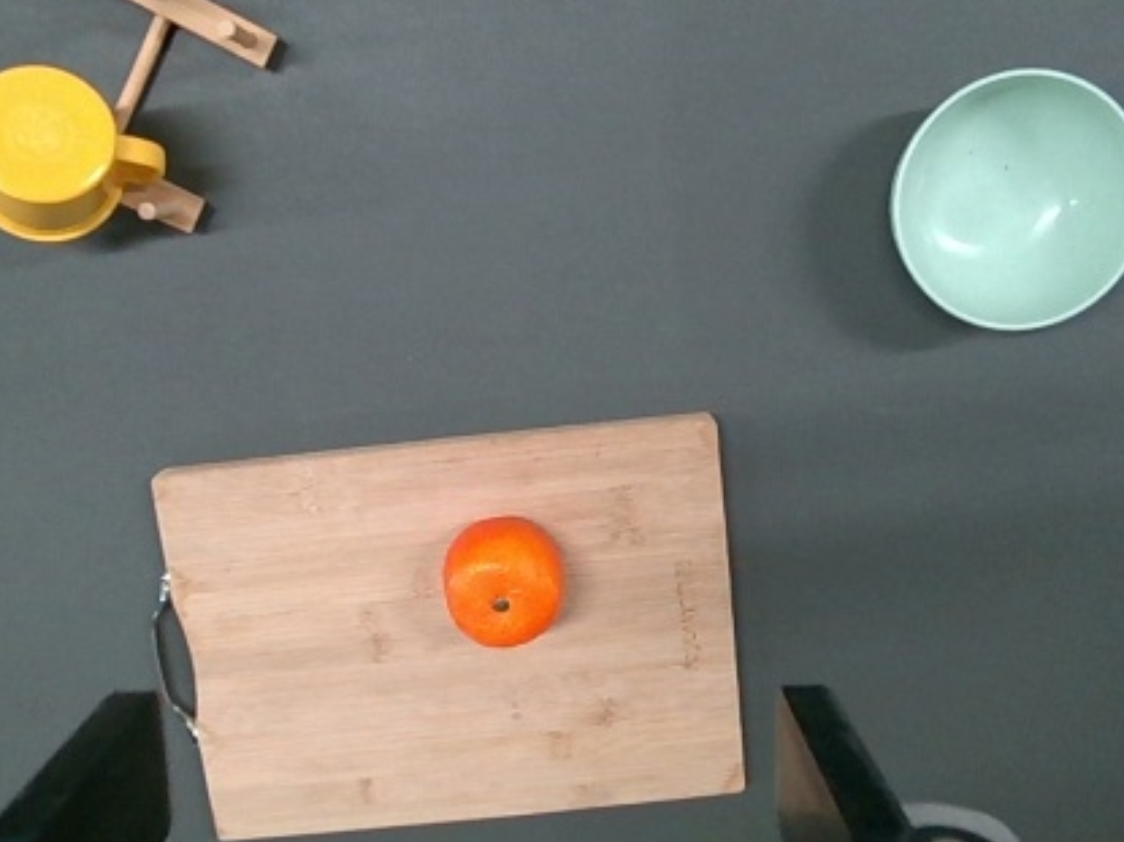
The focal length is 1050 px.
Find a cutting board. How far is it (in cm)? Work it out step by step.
Position in the image: (331, 689)
Opposite edges: (193, 655), (730, 602)
Size in the image = √((730 − 193)² + (655 − 602)²) = 540 px
Real size ≈ 32.6 cm
Distance = focal length × real size ÷ size in the image = 1050 × 32.6 ÷ 540 = 63.4 cm
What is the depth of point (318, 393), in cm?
61.9
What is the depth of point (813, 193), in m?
0.60
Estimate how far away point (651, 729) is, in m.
0.64
